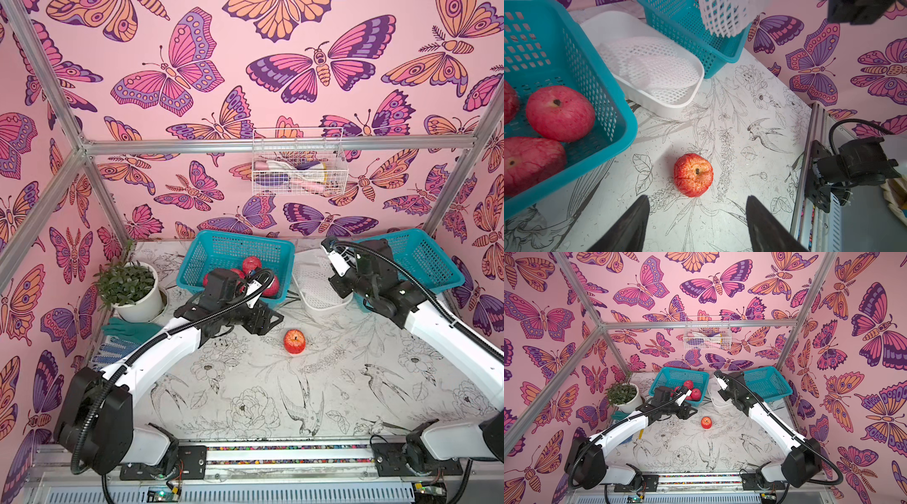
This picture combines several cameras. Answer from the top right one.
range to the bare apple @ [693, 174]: 22.3cm.
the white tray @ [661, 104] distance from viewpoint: 25.3cm.
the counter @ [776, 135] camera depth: 42.2cm.
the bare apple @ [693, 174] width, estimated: 6.5cm.
